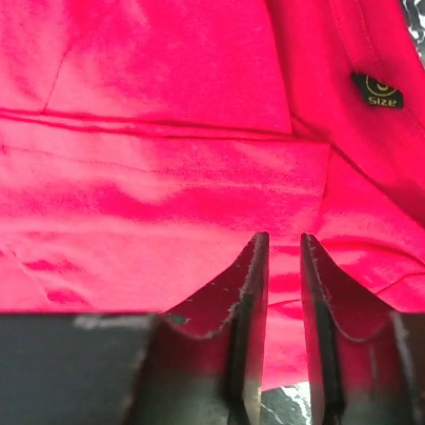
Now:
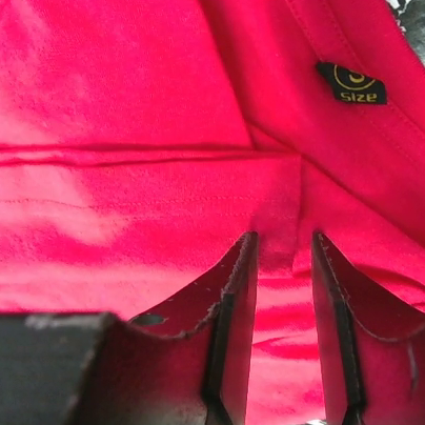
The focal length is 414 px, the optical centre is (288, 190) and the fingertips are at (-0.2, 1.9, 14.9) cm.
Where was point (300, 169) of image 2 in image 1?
[328, 156]
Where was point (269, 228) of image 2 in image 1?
[297, 203]
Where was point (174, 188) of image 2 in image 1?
[224, 162]
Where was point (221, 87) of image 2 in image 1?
[275, 84]
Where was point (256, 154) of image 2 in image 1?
[294, 140]
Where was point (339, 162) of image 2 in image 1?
[360, 152]
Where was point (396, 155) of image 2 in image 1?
[405, 150]
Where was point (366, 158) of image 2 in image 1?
[382, 151]
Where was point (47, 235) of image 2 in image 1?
[109, 193]
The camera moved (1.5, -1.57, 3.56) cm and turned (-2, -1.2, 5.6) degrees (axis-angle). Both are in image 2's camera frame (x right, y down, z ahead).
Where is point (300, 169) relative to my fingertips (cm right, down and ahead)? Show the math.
Same point in image 1: (328, 156)
Lens distortion: small
Corrected for the turn = (328, 156) rotated by (2, 1.2, -5.6) degrees = (333, 137)
Disparity in x = 333 - 300 = 33 px
Pixels from centre = 333 - 288 = 45 px
Depth = (focal length * move right - pixels from centre * move ahead) / disparity = (414 * 1.5 - 45 * 3.56) / 33 = (621 - 160.2) / 33 = 460.8 / 33 = 14.0 cm
Right of the camera = (x - centre x) * depth / focal length = (300 - 288) * 14.0 / 414 = 0.4 cm
Down from the camera = (y - centre y) * depth / focal length = (169 - 190) * 14.0 / 414 = -0.7 cm
From the fingertips = (right, down, depth) - fingertips = (0.4, -0.7, 14.0) - (-0.2, 1.9, 14.9) = (0.6, -2.6, -0.9) cm
Between the fingers? no
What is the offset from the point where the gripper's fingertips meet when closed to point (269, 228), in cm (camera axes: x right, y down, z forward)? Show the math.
Same point in image 1: (297, 203)
Lens distortion: small
Corrected for the turn = (297, 203) rotated by (2, 1.2, -5.6) degrees = (306, 187)
Disparity in y = 187 - 228 = -41 px
Pixels from centre = 187 - 190 = -3 px
Depth = (focal length * move down - pixels from centre * move ahead) / disparity = (414 * (-1.57) - (-3) * 3.56) / (-41) = (-649.98 - (-10.68)) / (-41) = -639.3 / (-41) = 15.6 cm
Right of the camera = (x - centre x) * depth / focal length = (269 - 288) * 15.6 / 414 = -0.7 cm
Down from the camera = (y - centre y) * depth / focal length = (228 - 190) * 15.6 / 414 = 1.4 cm
From the fingertips = (right, down, depth) - fingertips = (-0.7, 1.4, 15.6) - (-0.2, 1.9, 14.9) = (-0.5, -0.5, 0.7) cm
Between the fingers? maybe
